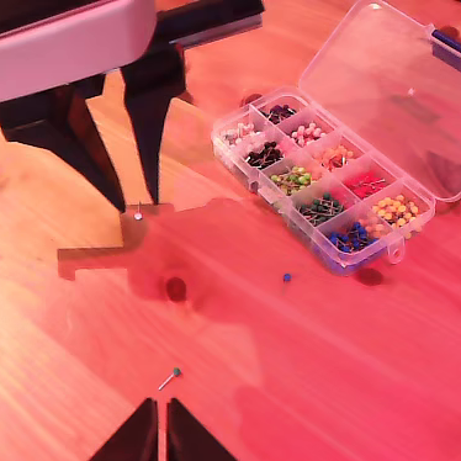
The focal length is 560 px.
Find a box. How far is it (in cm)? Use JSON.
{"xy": [424, 116], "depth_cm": 34.1}
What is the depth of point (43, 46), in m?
0.173
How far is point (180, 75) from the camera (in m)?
0.253
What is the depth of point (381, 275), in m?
0.293
